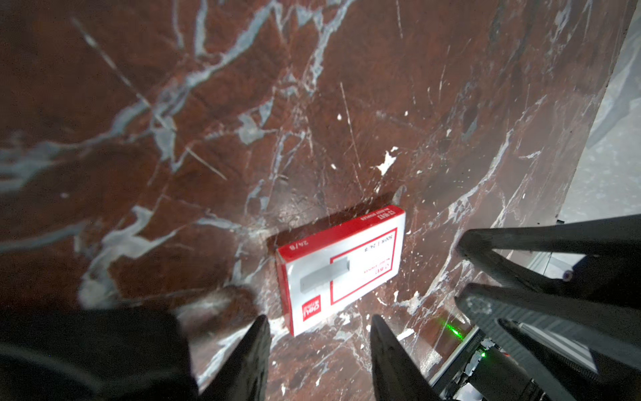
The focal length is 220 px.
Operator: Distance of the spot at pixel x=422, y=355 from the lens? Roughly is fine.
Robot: around 24cm
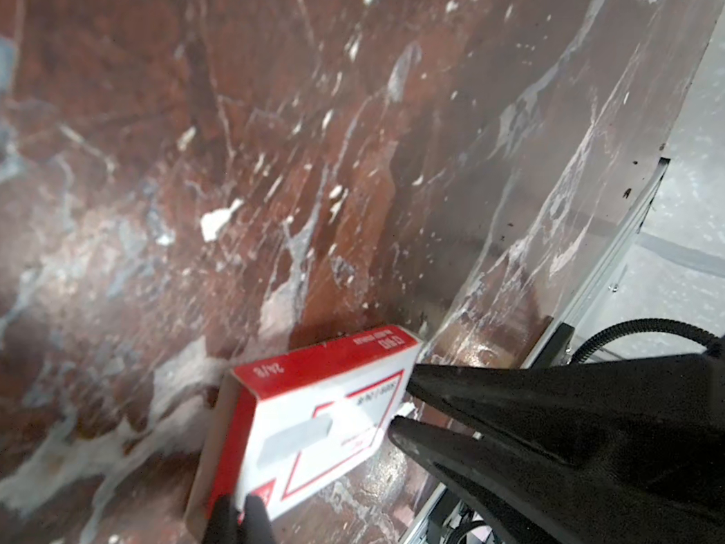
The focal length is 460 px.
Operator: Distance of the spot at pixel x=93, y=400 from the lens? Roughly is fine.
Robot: around 7cm
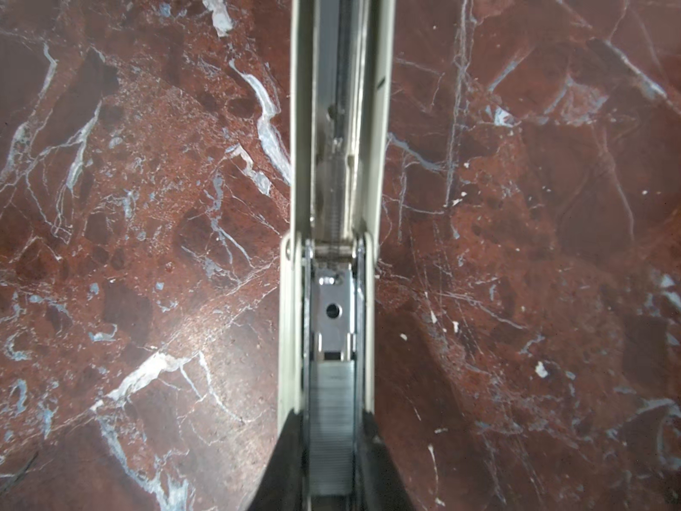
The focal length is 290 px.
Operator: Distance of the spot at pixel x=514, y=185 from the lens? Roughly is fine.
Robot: around 16cm
